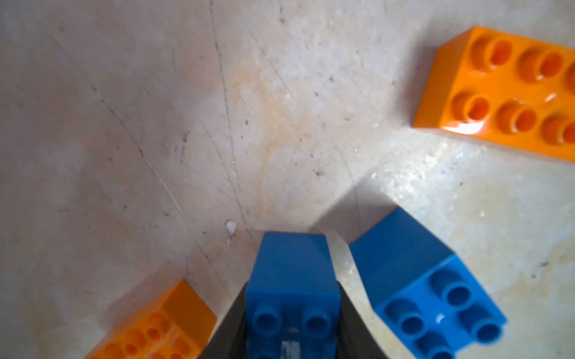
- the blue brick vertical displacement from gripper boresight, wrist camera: Up: 2.6 centimeters.
